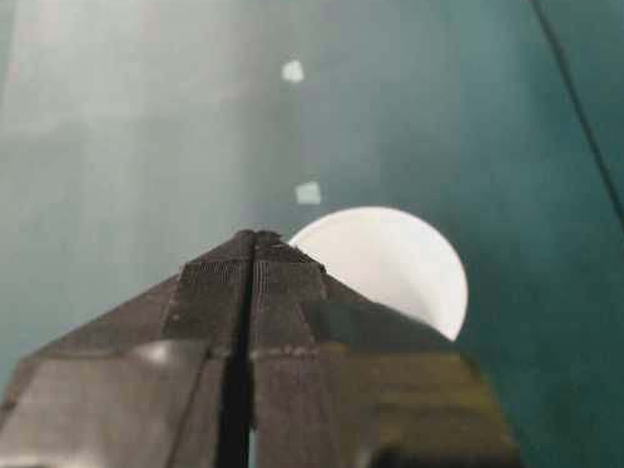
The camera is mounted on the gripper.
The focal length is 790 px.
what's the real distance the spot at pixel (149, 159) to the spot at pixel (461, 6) The direct distance between the spot at pixel (149, 159) and the spot at pixel (461, 6) works out to 218 mm.
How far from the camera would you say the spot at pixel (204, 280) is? The z-distance from the camera to the spot at pixel (204, 280) is 92 mm.
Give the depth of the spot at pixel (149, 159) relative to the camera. The depth of the spot at pixel (149, 159) is 458 mm.
